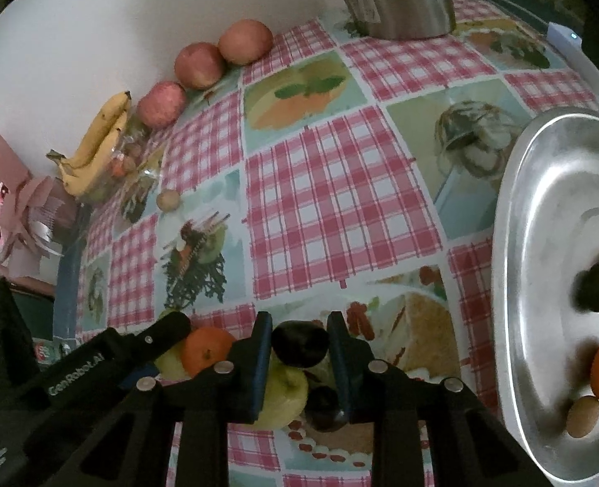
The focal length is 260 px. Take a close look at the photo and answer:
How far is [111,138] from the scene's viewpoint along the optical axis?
0.301 m

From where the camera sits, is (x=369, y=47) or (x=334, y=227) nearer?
(x=334, y=227)

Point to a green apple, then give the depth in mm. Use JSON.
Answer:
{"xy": [283, 401], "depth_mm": 106}

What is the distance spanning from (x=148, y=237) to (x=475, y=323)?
12.15 inches

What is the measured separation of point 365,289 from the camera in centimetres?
14.1

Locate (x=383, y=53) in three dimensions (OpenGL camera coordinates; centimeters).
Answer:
(8.3, 18.9, -19.0)

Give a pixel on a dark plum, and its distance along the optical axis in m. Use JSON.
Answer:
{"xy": [300, 342], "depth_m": 0.112}

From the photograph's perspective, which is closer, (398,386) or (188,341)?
(398,386)

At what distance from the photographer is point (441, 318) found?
0.386ft

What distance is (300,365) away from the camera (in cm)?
11.6

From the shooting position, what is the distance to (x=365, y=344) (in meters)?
0.091

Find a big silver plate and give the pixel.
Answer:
(518, 267)

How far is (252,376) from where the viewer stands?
0.076 metres

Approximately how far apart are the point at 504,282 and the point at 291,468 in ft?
0.542

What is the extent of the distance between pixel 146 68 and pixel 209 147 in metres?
0.254

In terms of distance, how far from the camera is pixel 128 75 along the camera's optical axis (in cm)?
29.1

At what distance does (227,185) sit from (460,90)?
217 millimetres

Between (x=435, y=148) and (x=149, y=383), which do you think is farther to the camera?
(x=435, y=148)

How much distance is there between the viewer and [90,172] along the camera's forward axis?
30.7 cm

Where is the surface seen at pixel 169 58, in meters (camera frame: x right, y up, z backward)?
(-0.208, 0.304, -0.295)
